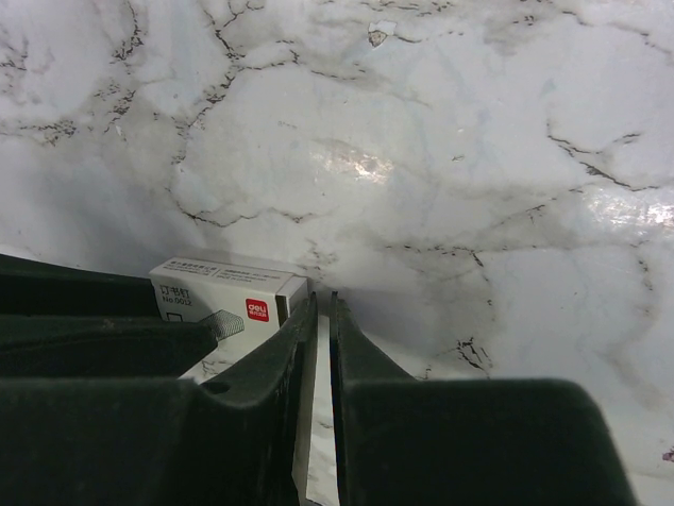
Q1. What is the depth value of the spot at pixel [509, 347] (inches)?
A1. 5.3

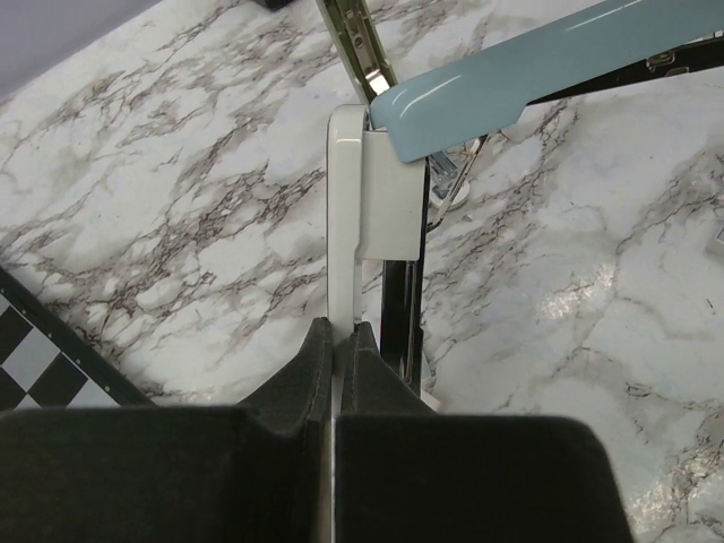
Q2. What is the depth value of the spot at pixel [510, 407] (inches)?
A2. 10.5

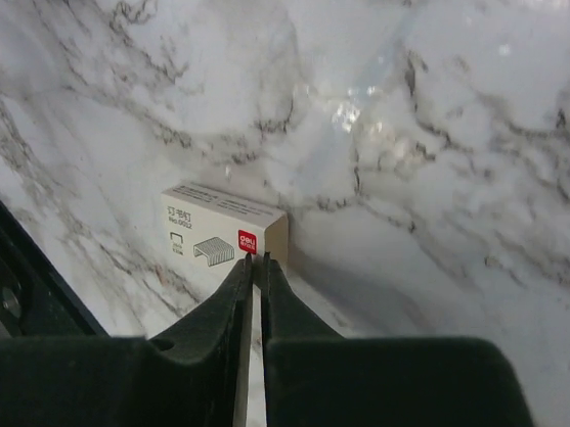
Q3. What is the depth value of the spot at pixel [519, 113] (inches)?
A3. 4.0

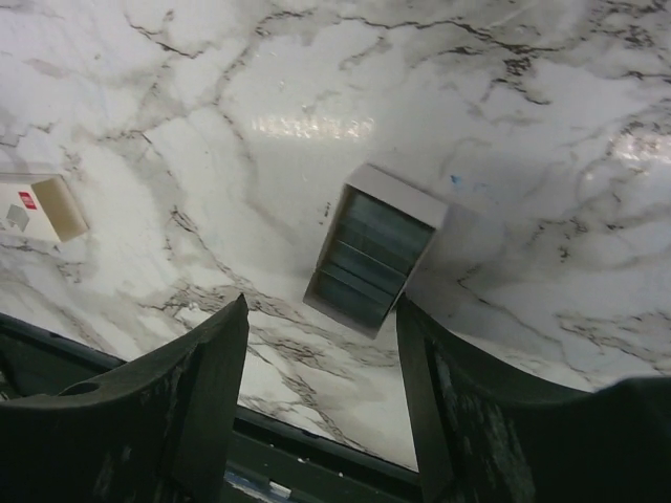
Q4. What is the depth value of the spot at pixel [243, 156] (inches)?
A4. 5.7

